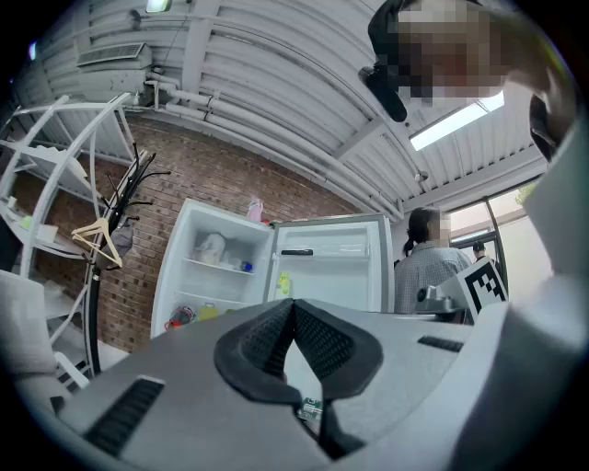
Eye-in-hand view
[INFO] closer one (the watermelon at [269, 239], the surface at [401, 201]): can't see any watermelon
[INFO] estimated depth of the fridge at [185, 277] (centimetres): 74.5
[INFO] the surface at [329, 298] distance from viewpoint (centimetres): 45.0
